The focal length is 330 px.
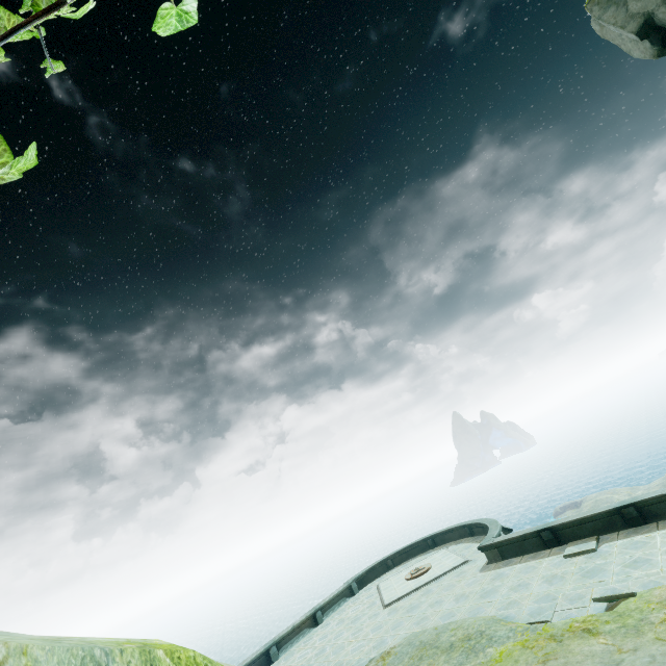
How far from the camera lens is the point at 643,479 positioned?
74125mm

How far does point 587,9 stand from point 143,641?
877 inches

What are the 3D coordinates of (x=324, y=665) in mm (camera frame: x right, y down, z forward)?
(-413, 15538, 15562)

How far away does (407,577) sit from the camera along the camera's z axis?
21.7 metres

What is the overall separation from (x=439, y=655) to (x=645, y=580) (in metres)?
6.78

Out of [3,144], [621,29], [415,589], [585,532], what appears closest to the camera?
[3,144]

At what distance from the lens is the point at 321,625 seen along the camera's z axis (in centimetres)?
2134

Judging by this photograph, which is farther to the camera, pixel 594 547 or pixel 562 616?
pixel 594 547

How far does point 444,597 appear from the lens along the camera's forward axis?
16391mm

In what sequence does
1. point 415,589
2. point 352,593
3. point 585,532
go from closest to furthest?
point 585,532, point 415,589, point 352,593

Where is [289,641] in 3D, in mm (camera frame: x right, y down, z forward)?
(-2624, 18748, 20234)

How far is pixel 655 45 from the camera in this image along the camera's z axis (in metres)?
12.0

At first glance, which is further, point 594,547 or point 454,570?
point 454,570

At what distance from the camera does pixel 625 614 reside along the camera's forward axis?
850 cm

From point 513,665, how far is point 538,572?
715 cm

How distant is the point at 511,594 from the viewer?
1358 cm

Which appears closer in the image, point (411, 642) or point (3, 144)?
point (3, 144)

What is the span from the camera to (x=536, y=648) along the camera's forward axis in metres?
8.80

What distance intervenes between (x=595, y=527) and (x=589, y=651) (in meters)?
9.31

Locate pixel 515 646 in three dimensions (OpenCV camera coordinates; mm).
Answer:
(5099, 8759, 9297)

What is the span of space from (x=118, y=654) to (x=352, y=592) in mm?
26546

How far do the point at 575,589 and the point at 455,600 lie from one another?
583 centimetres

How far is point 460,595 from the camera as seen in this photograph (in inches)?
621
